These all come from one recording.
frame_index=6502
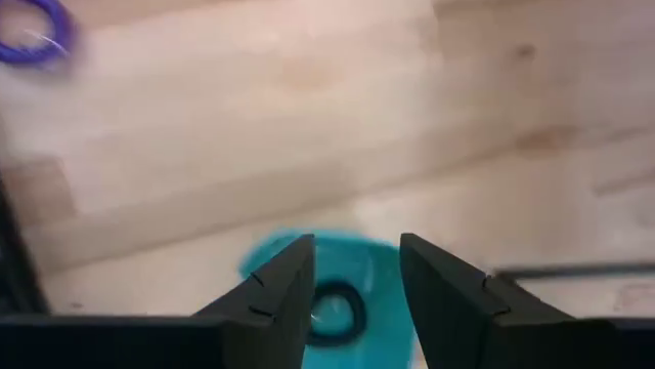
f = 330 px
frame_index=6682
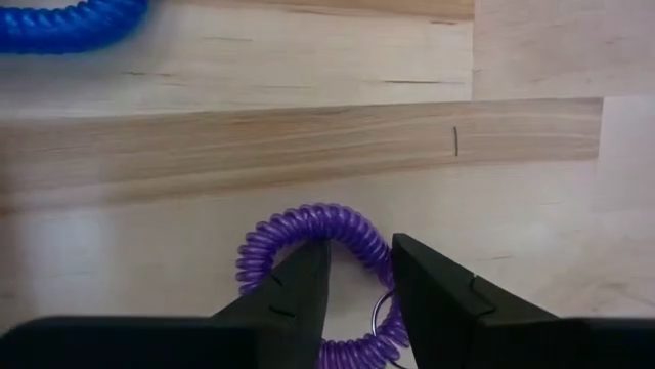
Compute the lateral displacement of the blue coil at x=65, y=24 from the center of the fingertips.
7.4 centimeters left.
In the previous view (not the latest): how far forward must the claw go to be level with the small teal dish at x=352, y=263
10.8 centimeters.
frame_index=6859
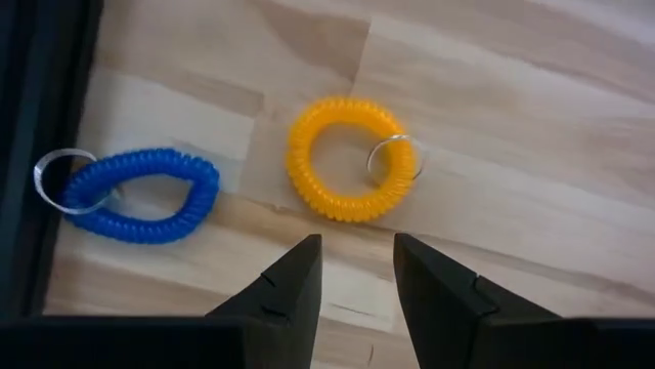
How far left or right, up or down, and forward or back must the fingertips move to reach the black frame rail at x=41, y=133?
11.2 centimeters left, 3.4 centimeters up, 1.8 centimeters forward.
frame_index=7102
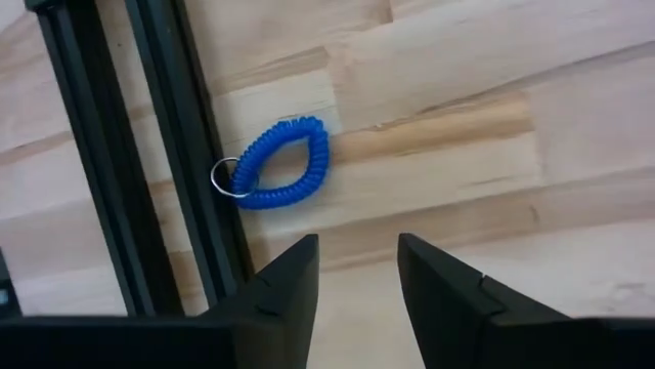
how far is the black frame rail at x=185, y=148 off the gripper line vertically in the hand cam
1.7 centimeters up.
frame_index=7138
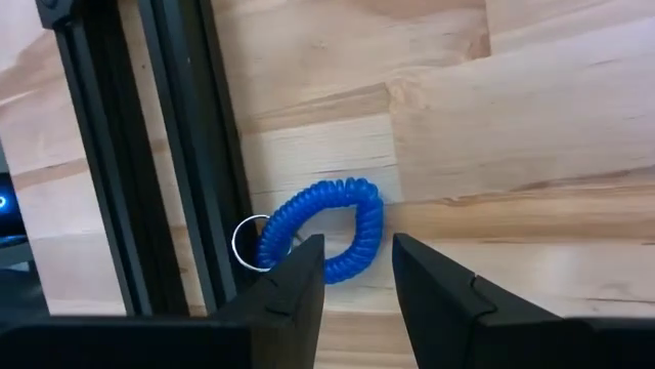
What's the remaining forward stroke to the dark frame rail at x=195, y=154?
3.2 centimeters.
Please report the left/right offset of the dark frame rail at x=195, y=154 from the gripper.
6.4 centimeters left.
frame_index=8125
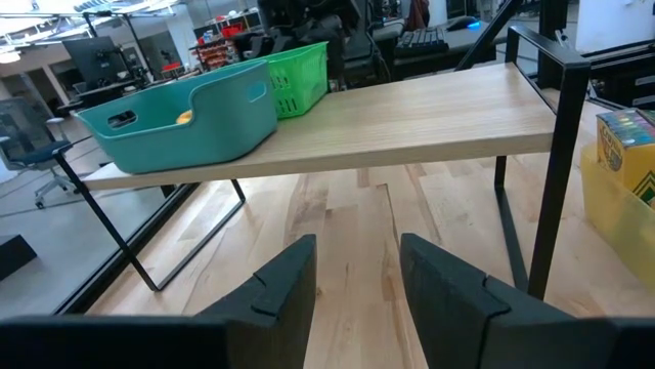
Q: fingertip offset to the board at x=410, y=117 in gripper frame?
4.9 centimeters right, 1.9 centimeters up, 15.5 centimeters forward.
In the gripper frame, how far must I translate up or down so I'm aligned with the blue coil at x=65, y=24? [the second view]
6.5 centimeters up.
